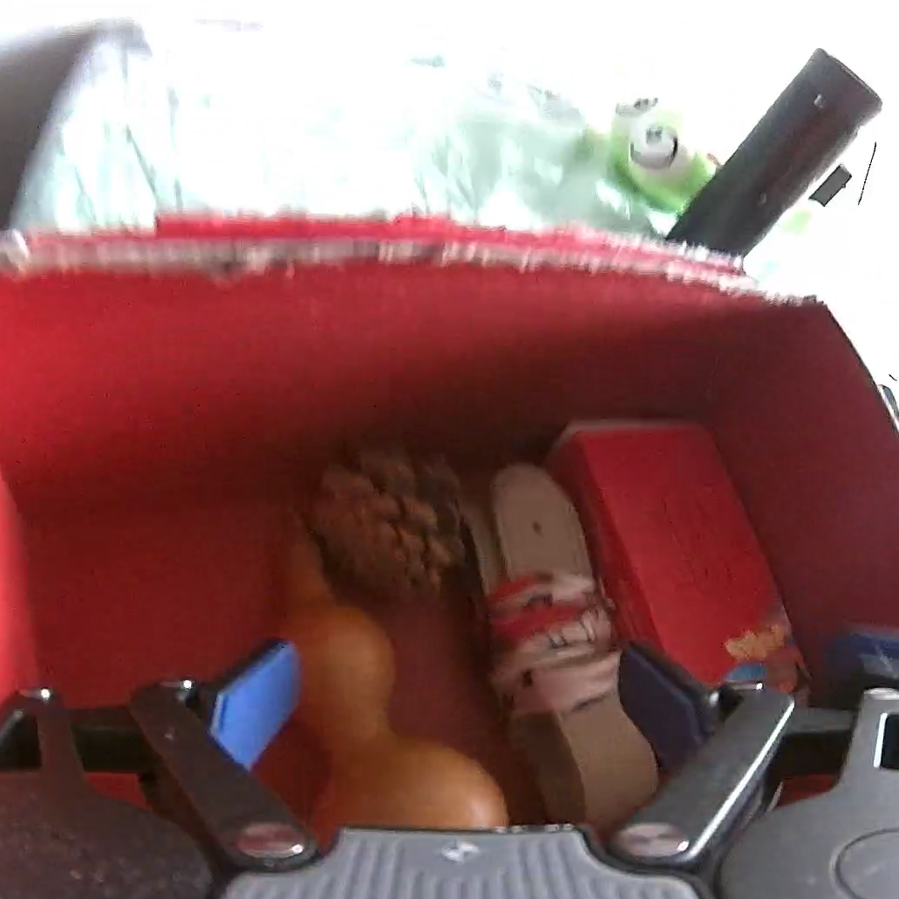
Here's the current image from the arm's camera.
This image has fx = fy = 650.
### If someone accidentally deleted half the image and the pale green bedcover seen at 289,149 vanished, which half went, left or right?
left

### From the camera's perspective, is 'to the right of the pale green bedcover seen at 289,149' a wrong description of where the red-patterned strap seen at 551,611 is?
no

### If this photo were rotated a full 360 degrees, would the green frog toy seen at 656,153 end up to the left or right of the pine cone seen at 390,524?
right

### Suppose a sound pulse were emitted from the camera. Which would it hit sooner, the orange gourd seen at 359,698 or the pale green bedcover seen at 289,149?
the orange gourd

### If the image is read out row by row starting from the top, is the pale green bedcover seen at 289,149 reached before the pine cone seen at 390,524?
yes

